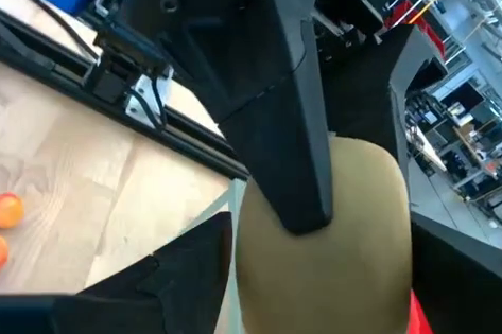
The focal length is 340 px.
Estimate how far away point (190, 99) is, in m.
0.674
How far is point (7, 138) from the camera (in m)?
0.373
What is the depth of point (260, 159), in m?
0.091
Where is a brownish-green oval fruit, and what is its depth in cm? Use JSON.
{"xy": [325, 280], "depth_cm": 8.5}
